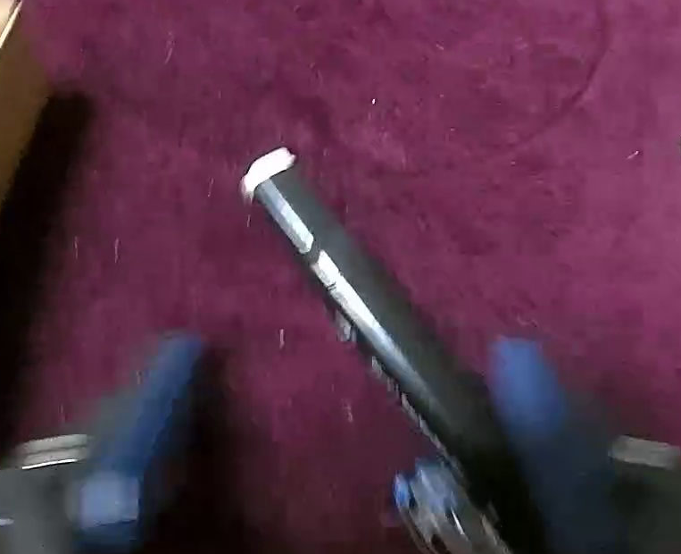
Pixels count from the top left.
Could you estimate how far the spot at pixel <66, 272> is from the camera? The spot at pixel <66, 272> sits about 12.6 centimetres away.
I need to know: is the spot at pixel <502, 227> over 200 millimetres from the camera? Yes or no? no
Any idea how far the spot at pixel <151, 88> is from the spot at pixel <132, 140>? They're about 1.9 centimetres apart.
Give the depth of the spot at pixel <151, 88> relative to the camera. 14.9 centimetres or so.
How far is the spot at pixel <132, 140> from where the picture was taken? That's 14.2 centimetres.
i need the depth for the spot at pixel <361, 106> Estimated at 15.4 centimetres.
